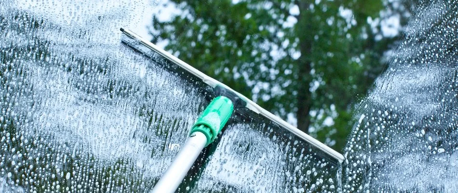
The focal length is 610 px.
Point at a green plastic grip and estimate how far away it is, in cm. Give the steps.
Pixel: (213, 118)
Edge pixels: (203, 133), (228, 98)
Size in pixels = sqrt((228 - 203)^2 + (133 - 98)^2) = 43 px
True size ≈ 6.8 cm
Depth = focal length * true size / size in pixels = 610 * 6.8 / 43 = 96.5 cm
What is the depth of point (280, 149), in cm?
104.4
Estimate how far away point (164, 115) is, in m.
1.049
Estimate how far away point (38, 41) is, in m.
1.068
